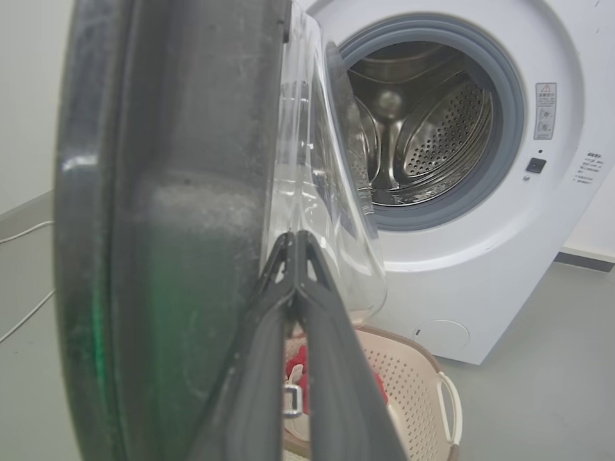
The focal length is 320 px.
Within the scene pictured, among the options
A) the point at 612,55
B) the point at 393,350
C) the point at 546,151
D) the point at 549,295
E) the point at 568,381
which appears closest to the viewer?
the point at 612,55

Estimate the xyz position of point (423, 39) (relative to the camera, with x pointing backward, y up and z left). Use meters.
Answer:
(-0.432, 0.270, -0.164)

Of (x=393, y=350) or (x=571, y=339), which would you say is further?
(x=571, y=339)

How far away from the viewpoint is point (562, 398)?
705mm

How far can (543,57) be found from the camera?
0.41 m

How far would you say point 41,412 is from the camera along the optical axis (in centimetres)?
54.0

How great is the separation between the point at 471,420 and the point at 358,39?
0.74m

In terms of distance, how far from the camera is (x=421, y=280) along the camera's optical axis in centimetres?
61.9

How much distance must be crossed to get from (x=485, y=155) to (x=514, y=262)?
20.4 centimetres

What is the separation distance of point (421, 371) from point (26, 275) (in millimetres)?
997

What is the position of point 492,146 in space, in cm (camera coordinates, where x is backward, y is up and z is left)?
(-50.2, 13.6, -29.8)

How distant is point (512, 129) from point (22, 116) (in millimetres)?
1208

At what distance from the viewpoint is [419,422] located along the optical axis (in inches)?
21.74

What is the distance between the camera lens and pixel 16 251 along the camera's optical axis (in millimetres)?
880

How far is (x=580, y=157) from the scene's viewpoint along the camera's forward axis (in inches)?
17.90

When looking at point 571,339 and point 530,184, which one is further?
point 571,339

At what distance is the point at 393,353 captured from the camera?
0.61m

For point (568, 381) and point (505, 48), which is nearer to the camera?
point (505, 48)

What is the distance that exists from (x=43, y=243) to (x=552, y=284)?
1646mm

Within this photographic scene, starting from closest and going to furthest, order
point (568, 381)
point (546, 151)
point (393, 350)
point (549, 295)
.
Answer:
point (546, 151) < point (393, 350) < point (568, 381) < point (549, 295)

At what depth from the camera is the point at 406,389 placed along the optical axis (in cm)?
60.5

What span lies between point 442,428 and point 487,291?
0.864ft

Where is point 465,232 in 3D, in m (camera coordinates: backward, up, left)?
(-0.571, -0.003, -0.285)
